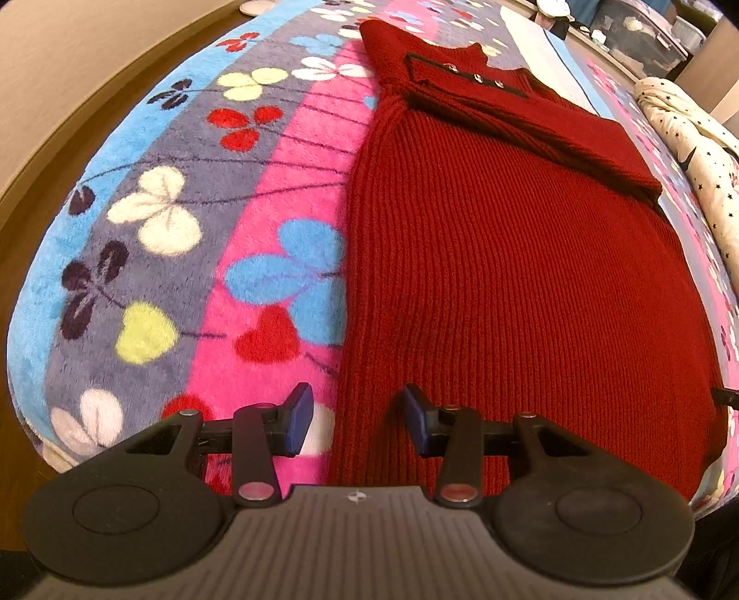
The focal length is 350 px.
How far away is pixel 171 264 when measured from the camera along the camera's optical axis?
0.552 feet

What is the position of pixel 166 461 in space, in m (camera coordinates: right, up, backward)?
(-0.044, -0.034, -0.063)

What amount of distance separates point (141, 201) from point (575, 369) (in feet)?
1.000

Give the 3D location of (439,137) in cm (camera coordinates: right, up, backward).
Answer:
(6.7, 14.4, -25.9)

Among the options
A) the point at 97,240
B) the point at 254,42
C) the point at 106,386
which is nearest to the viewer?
the point at 106,386

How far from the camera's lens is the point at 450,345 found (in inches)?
7.17

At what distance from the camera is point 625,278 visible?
0.256m

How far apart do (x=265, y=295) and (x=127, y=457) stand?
0.402 feet

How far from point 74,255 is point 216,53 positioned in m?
0.276

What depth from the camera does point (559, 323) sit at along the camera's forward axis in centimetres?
21.0

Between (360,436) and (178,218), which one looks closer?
(360,436)

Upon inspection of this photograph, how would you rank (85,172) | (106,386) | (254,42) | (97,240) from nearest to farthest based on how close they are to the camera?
1. (106,386)
2. (97,240)
3. (85,172)
4. (254,42)

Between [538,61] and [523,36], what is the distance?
0.256m

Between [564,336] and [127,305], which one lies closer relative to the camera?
[127,305]

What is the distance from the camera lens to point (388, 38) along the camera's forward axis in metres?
0.296

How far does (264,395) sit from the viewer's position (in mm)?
158

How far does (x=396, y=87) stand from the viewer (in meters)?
0.259

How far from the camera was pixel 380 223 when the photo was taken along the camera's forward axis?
20.2cm

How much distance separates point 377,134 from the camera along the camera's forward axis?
23.0 cm

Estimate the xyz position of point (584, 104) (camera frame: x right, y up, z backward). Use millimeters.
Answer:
(486, 441, -525)

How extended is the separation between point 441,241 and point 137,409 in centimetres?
20.0

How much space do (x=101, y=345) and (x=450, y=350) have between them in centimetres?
19.0

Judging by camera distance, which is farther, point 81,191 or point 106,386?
point 81,191
